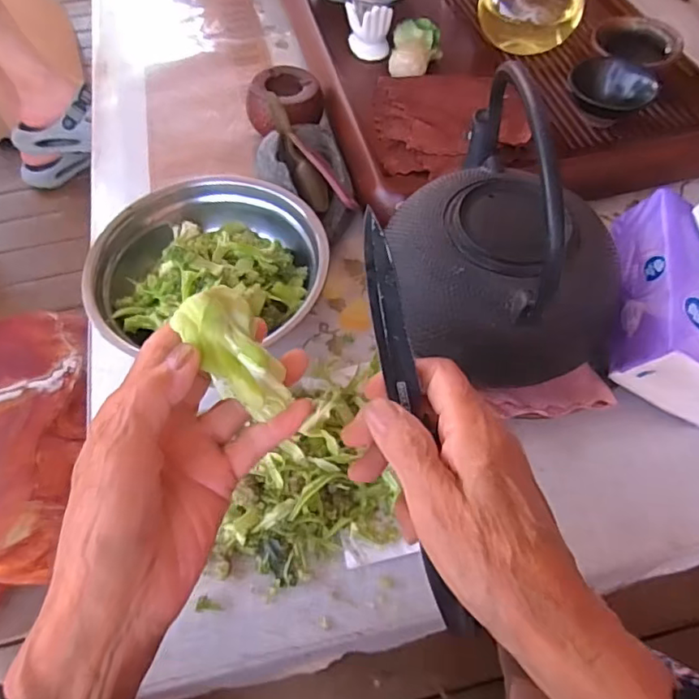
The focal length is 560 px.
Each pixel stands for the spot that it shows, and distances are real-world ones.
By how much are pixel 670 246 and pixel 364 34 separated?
380mm

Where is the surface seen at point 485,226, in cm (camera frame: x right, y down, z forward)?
(9.5, -8.7, 39.5)

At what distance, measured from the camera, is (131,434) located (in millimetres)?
229

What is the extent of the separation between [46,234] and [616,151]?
3.339 feet

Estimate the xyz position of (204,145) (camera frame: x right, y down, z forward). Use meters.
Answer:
(-0.162, -0.228, 0.607)

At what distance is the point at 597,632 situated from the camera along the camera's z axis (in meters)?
0.224

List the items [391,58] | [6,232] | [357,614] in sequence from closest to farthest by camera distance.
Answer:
[357,614] < [391,58] < [6,232]

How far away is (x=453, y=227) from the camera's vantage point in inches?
14.92

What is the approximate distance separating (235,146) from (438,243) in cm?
33.6

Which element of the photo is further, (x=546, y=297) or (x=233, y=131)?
(x=233, y=131)

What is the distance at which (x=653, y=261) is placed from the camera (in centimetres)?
41.6

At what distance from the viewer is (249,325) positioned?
268 millimetres

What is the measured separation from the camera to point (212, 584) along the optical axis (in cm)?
37.4

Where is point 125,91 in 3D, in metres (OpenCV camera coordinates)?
(-0.273, -0.315, 0.653)

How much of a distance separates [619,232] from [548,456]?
192 millimetres

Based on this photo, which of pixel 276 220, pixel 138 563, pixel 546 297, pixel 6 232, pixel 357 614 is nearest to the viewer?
pixel 138 563

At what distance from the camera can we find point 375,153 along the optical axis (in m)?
0.532

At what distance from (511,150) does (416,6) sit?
40.1cm

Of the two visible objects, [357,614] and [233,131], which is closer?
[357,614]

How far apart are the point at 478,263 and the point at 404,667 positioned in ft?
1.763

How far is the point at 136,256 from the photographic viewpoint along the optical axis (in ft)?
1.586

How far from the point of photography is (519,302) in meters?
0.357

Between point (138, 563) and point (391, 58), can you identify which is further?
point (391, 58)
